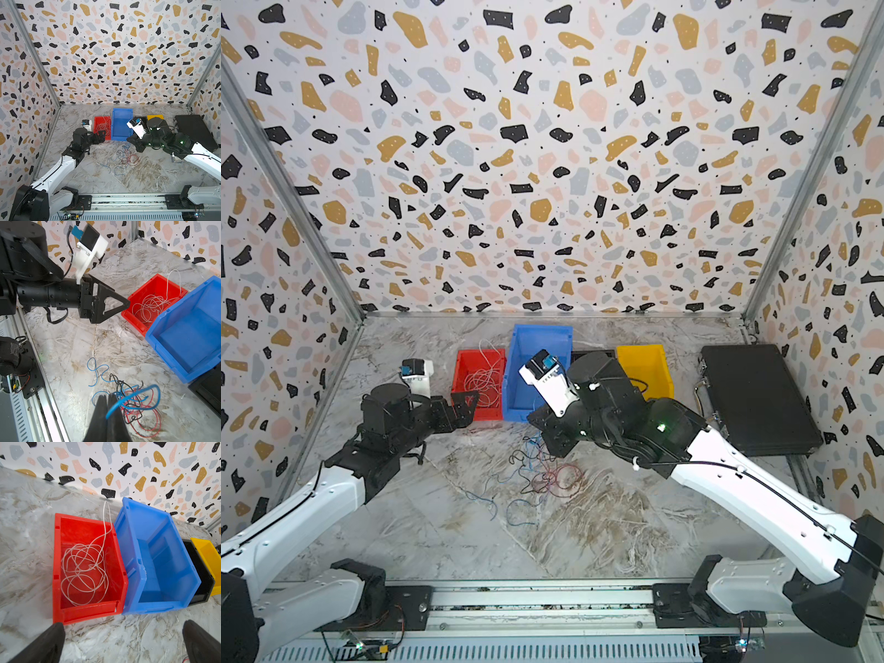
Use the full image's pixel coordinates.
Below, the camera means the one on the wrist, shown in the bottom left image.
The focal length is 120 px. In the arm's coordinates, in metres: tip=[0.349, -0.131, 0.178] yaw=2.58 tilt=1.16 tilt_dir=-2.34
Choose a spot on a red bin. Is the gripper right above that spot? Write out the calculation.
Red bin: at (56, 557)
Going straight down, the gripper lands at: (82, 643)
Offset right in the picture ≈ -0.074 m
Offset up in the picture ≈ 0.100 m
Picture right, in the arm's axes = (cos(yaw), sin(yaw)) = (cos(2.58), sin(2.58)) = (-0.846, 0.533)
Picture up, in the arm's axes = (-sin(yaw), cos(yaw)) = (-0.533, -0.846)
Move = offset right × picture right + offset up × picture up = -0.074 × (-0.846, 0.533) + 0.100 × (-0.533, -0.846) = (0.009, -0.124) m
Target = tip + move = (0.349, -0.131) + (0.009, -0.124) = (0.358, -0.255) m
Distance to move = √(0.009² + (-0.124)²) = 0.124 m
Lined up (within 0.02 m)? 0.124 ≥ 0.02, so no
